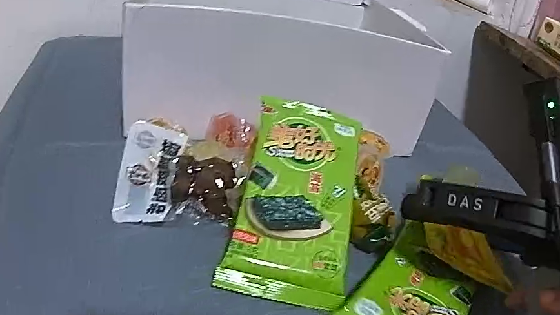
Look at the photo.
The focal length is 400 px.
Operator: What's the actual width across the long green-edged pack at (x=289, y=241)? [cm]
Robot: 7.0
